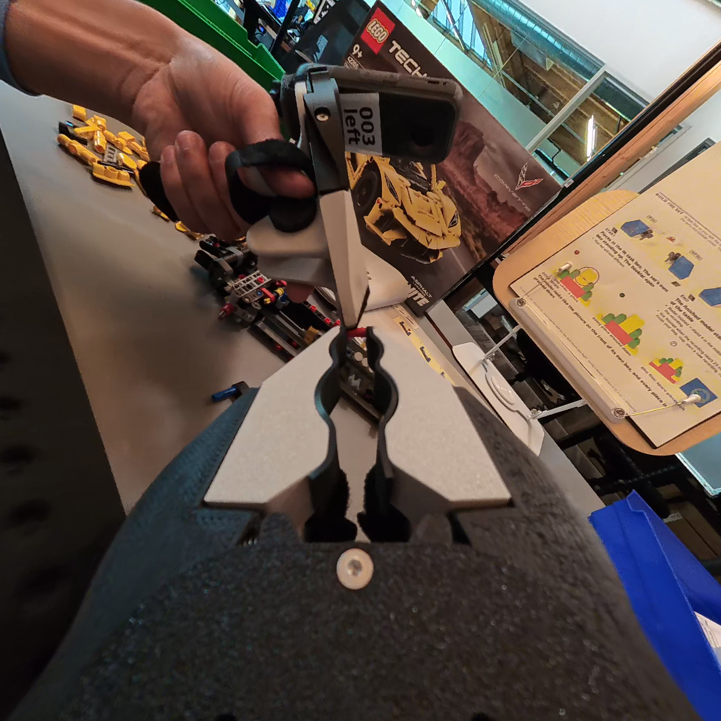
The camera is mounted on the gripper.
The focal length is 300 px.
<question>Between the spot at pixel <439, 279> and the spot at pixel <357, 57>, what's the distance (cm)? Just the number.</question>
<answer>35.9</answer>
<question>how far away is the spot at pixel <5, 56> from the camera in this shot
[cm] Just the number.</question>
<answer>15.5</answer>
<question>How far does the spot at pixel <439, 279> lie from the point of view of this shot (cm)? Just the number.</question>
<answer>49.9</answer>
